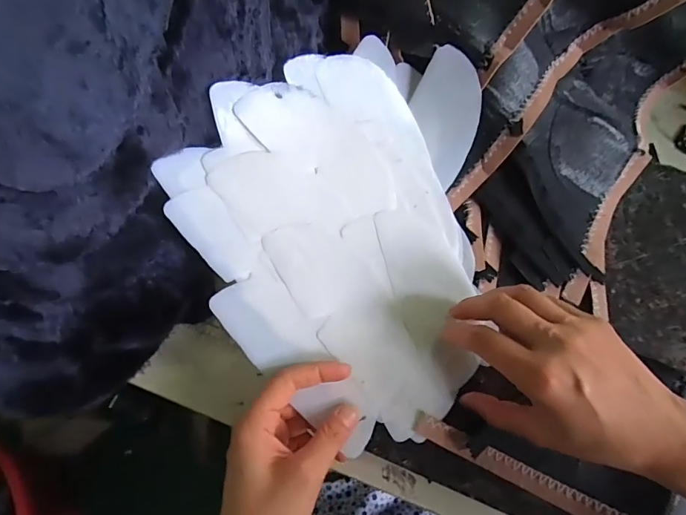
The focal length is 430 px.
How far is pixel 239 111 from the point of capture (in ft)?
1.036

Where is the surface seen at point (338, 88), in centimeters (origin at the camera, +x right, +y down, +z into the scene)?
(-0.4, -13.7, 34.6)

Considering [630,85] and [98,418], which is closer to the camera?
[630,85]

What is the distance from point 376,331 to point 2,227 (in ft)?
0.874

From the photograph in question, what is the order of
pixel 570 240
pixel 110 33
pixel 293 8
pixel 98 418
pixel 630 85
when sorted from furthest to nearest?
pixel 98 418, pixel 630 85, pixel 570 240, pixel 293 8, pixel 110 33

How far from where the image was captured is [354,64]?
347mm

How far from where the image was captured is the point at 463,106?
14.68 inches

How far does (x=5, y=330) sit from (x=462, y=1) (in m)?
0.434

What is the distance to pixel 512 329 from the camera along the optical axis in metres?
0.286

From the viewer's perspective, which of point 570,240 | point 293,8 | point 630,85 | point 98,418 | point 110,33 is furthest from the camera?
point 98,418

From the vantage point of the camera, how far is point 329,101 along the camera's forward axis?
0.345m

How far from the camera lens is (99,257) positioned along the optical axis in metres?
0.310

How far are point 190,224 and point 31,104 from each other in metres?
0.115

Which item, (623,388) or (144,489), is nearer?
(623,388)

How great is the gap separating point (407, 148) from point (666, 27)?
11.57 inches

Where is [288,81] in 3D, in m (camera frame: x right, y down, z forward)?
(-0.042, -0.136, 0.329)

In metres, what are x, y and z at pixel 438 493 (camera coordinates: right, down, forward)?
(0.074, 0.184, 0.333)

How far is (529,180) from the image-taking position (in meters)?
0.384

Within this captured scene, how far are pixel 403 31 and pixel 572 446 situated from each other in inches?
12.93

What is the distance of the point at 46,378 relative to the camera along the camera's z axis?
0.321m

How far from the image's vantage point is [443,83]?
0.369 meters

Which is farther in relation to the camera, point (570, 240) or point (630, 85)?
point (630, 85)

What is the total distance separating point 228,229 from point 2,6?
0.178 meters
